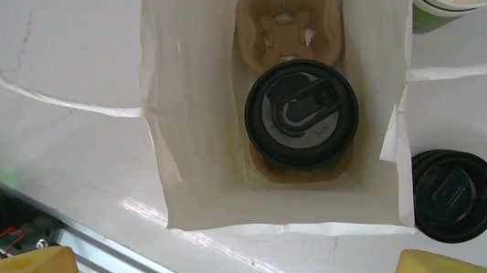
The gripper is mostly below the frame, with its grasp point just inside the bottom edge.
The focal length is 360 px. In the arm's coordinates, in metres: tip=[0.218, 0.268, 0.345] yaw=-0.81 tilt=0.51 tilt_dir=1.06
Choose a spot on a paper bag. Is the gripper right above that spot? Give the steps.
Paper bag: at (193, 101)
Where the gripper would land: (265, 205)
Error right in the picture ≈ -0.054 m
Error up in the picture ≈ 0.061 m
Picture right, in the arm's axes = (cos(yaw), sin(yaw)) = (cos(-0.81), sin(-0.81)) = (0.689, -0.724)
Picture up, in the arm's axes = (-sin(yaw), cos(yaw)) = (0.724, 0.689)
Move = error right × picture right + error up × picture up = -0.054 × (0.689, -0.724) + 0.061 × (0.724, 0.689) = (0.007, 0.081) m
New position = tip + move = (0.218, 0.268) + (0.007, 0.081) = (0.225, 0.349) m
Length of the move = √(0.007² + 0.081²) = 0.081 m
Lined up (within 0.02 m)? 0.081 ≥ 0.02, so no
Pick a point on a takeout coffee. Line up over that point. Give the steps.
Takeout coffee: at (302, 114)
Where the gripper would land: (265, 205)
Error right in the picture ≈ 0.021 m
Error up in the picture ≈ 0.055 m
Picture right, in the arm's axes = (cos(yaw), sin(yaw)) = (cos(-0.81), sin(-0.81)) = (0.689, -0.724)
Picture up, in the arm's axes = (-sin(yaw), cos(yaw)) = (0.724, 0.689)
Move = error right × picture right + error up × picture up = 0.021 × (0.689, -0.724) + 0.055 × (0.724, 0.689) = (0.054, 0.023) m
New position = tip + move = (0.218, 0.268) + (0.054, 0.023) = (0.272, 0.291) m
Length of the move = √(0.054² + 0.023²) = 0.059 m
Already lined up (within 0.02 m)? 0.059 ≥ 0.02, so no
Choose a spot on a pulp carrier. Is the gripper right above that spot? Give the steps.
Pulp carrier: at (288, 10)
Where the gripper would land: (265, 205)
Error right in the picture ≈ 0.007 m
Error up in the picture ≈ 0.181 m
Picture right, in the arm's axes = (cos(yaw), sin(yaw)) = (cos(-0.81), sin(-0.81)) = (0.689, -0.724)
Picture up, in the arm's axes = (-sin(yaw), cos(yaw)) = (0.724, 0.689)
Move = error right × picture right + error up × picture up = 0.007 × (0.689, -0.724) + 0.181 × (0.724, 0.689) = (0.136, 0.120) m
New position = tip + move = (0.218, 0.268) + (0.136, 0.120) = (0.354, 0.388) m
Length of the move = √(0.136² + 0.120²) = 0.181 m
Lined up (within 0.02 m)? 0.181 ≥ 0.02, so no
